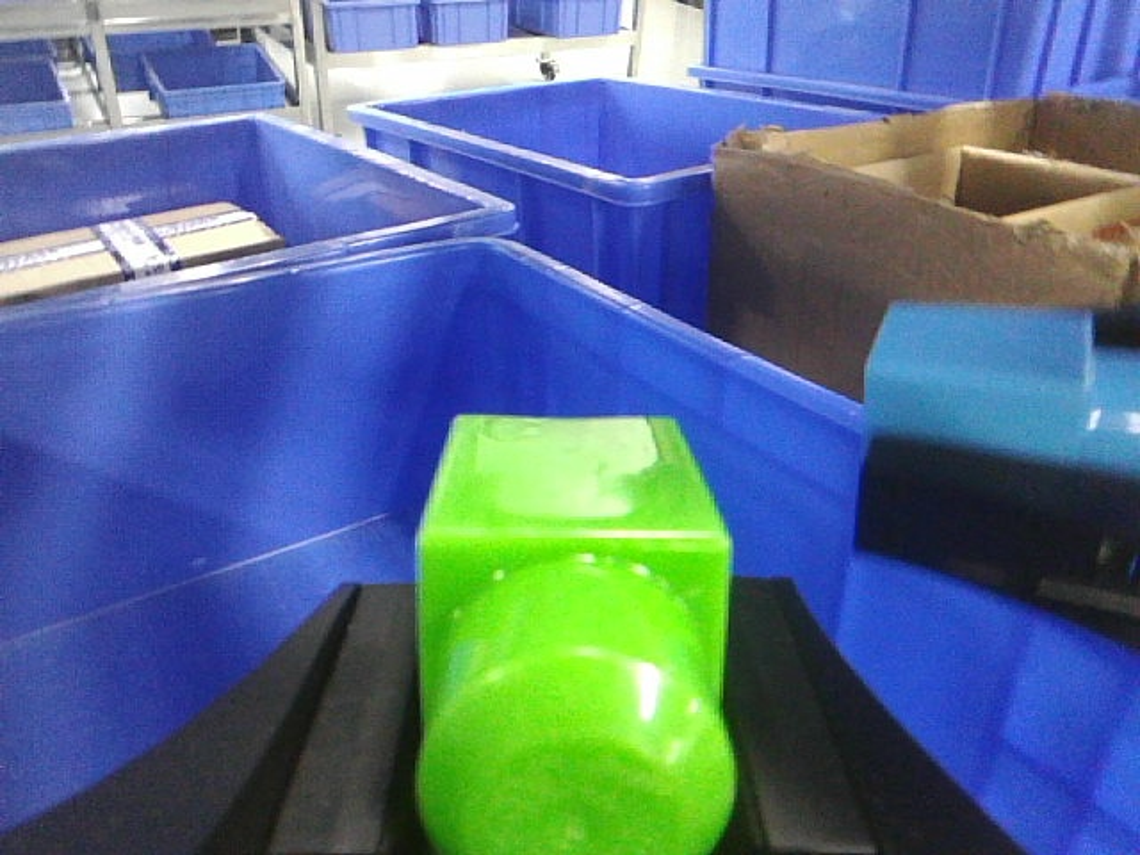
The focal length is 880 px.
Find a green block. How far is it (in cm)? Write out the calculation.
Location: (574, 606)
Edges: (419, 635), (725, 635)
Span in the image = 725 - 419 = 306 px
True span ≈ 3.1 cm
Depth = focal length · true span / span in the image = 880 · 3.1 / 306 = 8.9 cm
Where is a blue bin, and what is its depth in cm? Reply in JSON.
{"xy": [232, 408], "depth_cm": 43.5}
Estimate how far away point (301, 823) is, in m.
0.074
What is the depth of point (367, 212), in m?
0.664
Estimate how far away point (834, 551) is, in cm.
31.6
